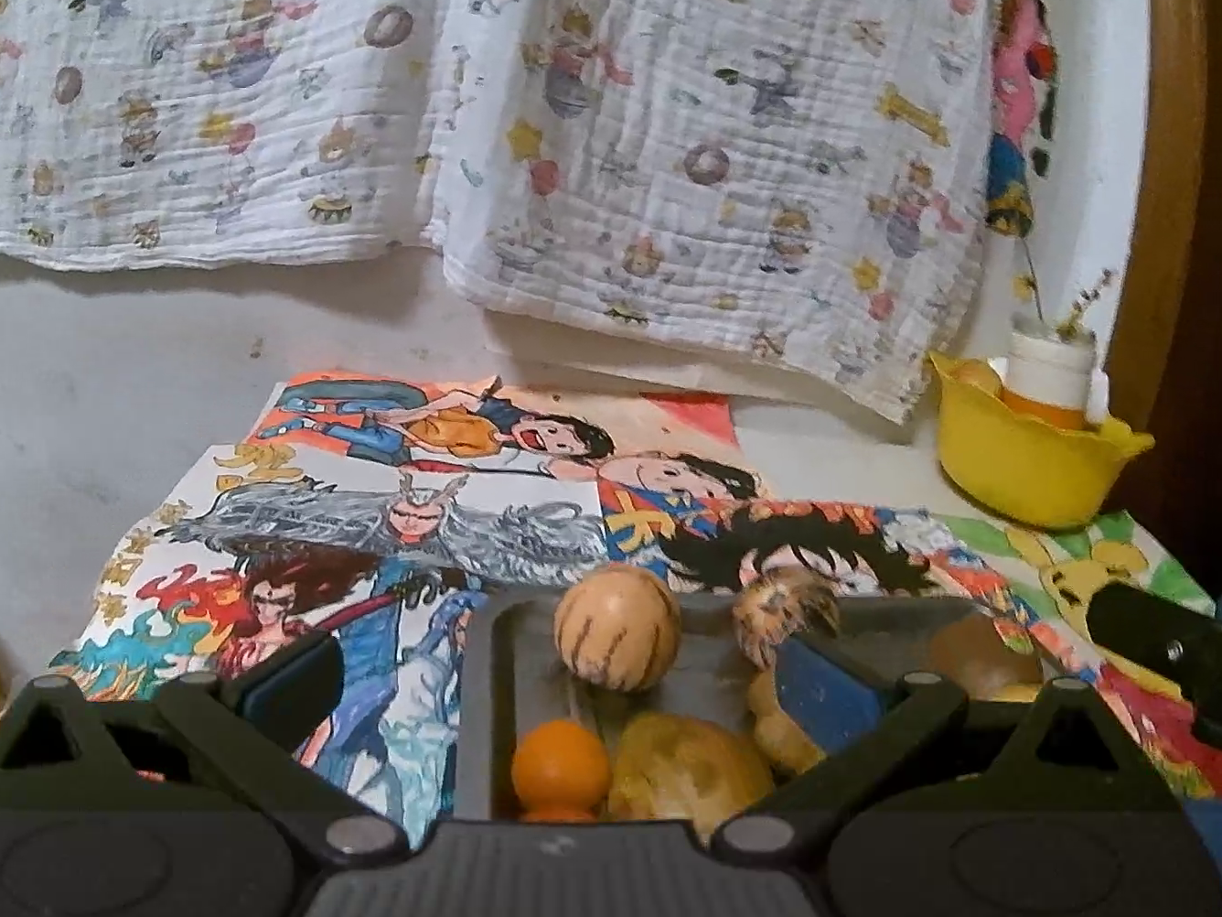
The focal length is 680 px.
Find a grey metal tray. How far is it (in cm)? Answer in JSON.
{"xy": [515, 678], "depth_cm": 27.5}
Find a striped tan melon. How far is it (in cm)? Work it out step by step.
Pixel: (616, 629)
Opposite edges: (558, 606), (678, 646)
Apparent size = √((678 - 558)² + (646 - 606)²) = 126 px
Actual size ≈ 5.1 cm
Depth = focal length × actual size / apparent size = 680 × 5.1 / 126 = 27.5 cm
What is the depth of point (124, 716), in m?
0.079
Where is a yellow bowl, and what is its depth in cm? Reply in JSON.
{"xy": [1023, 468], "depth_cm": 43.8}
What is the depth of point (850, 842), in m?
0.053
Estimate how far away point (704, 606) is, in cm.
32.1
